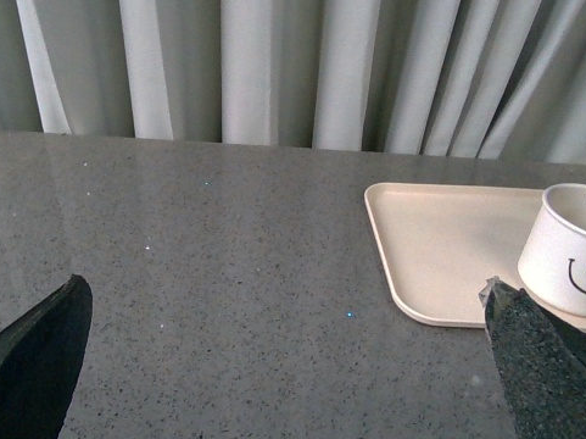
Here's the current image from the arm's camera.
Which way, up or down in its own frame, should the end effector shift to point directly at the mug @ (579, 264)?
down
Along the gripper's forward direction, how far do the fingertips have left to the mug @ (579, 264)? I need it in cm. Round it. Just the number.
22
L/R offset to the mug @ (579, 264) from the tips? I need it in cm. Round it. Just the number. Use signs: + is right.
+26
